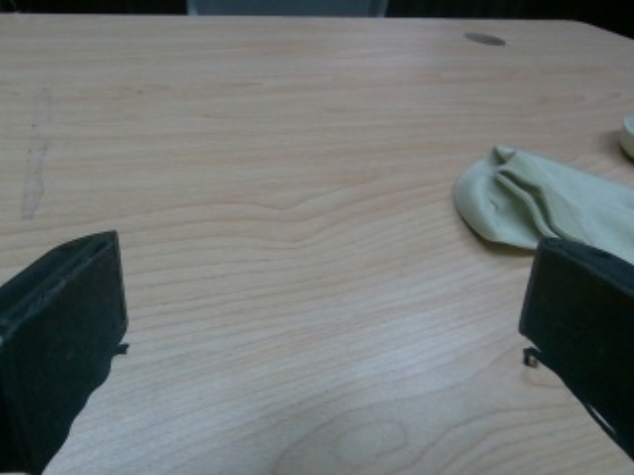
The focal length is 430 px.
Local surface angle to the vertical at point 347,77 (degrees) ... 90
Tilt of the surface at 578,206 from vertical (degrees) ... 69
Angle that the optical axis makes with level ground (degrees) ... 40
